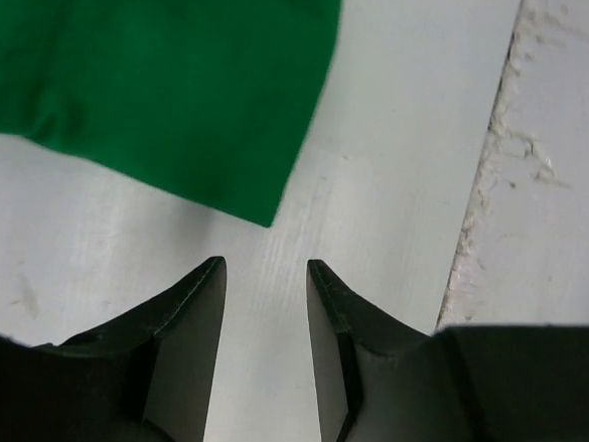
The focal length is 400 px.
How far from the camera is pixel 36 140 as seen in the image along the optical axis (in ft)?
0.710

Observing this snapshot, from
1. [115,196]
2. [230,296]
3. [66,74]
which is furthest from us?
[230,296]

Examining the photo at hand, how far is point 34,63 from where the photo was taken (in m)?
0.208

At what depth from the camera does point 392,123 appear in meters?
0.281

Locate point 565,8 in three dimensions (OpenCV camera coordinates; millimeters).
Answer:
(204, -160, 302)

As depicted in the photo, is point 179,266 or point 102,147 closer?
point 102,147

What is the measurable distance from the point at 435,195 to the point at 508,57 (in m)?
0.118

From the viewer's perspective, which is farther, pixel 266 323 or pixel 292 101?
pixel 266 323

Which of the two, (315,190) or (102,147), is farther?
(315,190)

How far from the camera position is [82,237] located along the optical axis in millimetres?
240

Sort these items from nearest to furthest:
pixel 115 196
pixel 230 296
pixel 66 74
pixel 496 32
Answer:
pixel 66 74 → pixel 115 196 → pixel 230 296 → pixel 496 32

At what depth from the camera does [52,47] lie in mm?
210

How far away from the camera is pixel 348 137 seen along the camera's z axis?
10.80 inches

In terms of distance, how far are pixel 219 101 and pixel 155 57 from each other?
0.146 feet

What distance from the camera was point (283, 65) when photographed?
0.821 feet

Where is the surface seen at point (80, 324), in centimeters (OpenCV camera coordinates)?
(-13.8, 6.7, 24.6)

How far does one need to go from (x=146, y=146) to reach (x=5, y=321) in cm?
14.0

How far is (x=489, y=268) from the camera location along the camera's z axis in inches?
12.47

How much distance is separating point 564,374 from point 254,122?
23.5cm

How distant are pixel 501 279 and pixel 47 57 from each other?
0.351 metres

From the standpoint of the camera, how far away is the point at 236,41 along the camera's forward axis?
23.9cm

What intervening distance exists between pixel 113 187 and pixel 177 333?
0.187 m

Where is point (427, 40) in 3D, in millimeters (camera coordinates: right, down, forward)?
(94, -127, 280)
